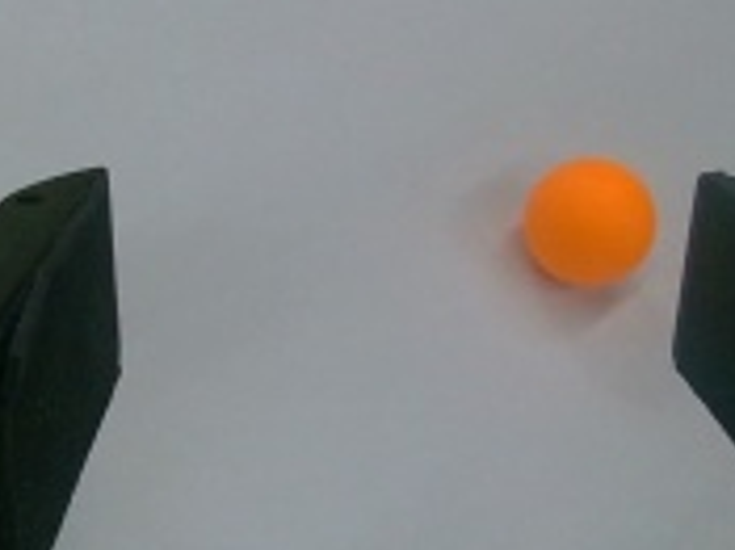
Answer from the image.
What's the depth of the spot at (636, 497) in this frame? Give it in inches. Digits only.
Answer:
10.6
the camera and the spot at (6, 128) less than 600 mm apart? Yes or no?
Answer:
yes
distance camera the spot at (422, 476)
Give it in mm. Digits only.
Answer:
256
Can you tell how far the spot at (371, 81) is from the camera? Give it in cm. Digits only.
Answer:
32.7
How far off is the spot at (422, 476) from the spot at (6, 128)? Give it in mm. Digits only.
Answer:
166
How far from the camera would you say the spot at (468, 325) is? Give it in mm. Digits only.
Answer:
284
